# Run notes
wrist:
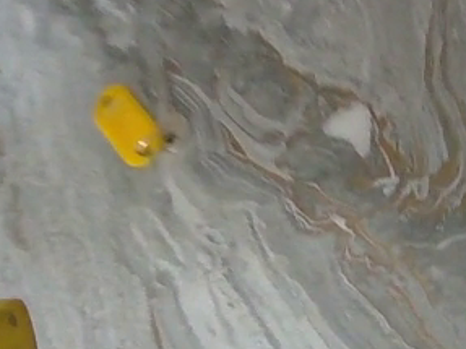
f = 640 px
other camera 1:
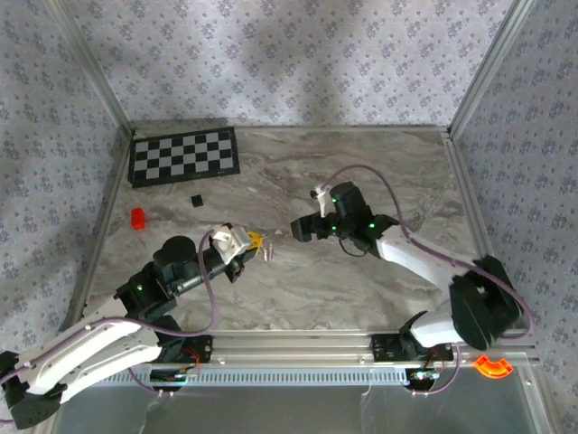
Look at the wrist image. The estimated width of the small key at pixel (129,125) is 23 millimeters.
